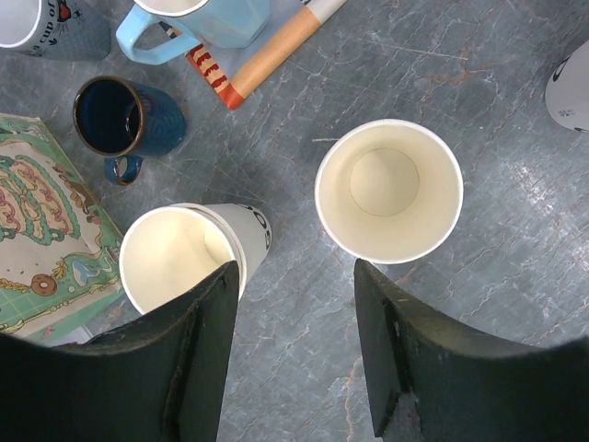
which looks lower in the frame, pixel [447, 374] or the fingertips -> pixel [447, 374]
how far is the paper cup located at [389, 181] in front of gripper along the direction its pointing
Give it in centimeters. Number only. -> 15.1
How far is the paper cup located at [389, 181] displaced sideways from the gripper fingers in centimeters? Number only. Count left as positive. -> -8.2
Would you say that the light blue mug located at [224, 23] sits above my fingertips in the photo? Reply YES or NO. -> YES
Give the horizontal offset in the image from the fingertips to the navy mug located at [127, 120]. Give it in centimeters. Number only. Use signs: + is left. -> 16.3
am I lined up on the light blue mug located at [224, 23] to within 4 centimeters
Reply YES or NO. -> NO
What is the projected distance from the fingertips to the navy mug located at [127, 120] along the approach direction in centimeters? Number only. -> 21.4
